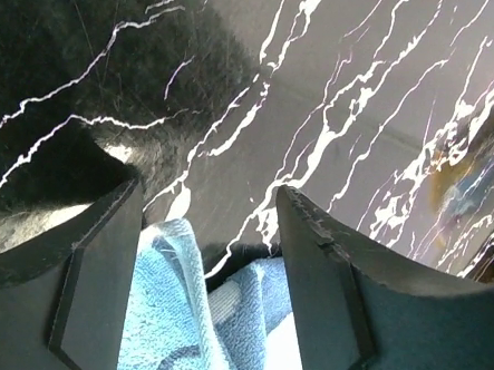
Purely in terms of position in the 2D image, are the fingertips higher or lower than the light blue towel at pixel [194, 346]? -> higher
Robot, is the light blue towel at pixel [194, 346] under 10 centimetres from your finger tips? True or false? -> true
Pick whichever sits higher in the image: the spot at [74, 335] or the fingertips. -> the fingertips
